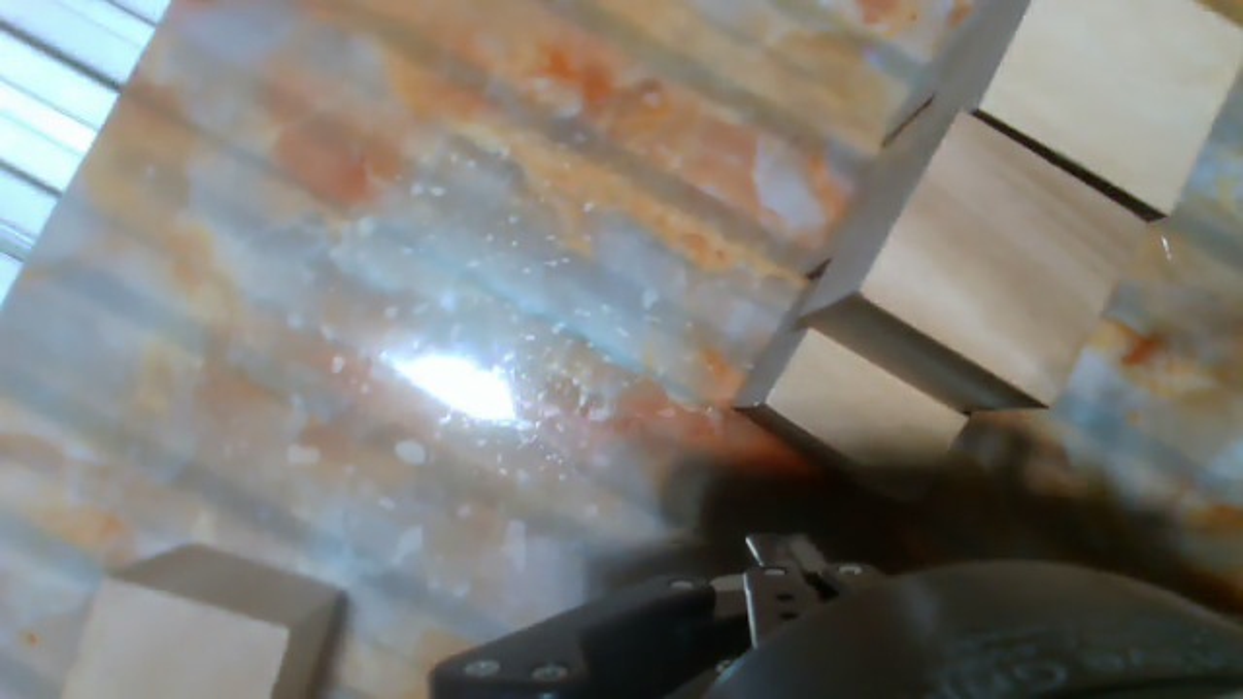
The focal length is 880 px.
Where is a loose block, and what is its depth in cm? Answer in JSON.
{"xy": [187, 632], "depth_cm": 26.3}
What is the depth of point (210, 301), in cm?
33.1
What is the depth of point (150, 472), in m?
0.33
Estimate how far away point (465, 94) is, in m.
0.34
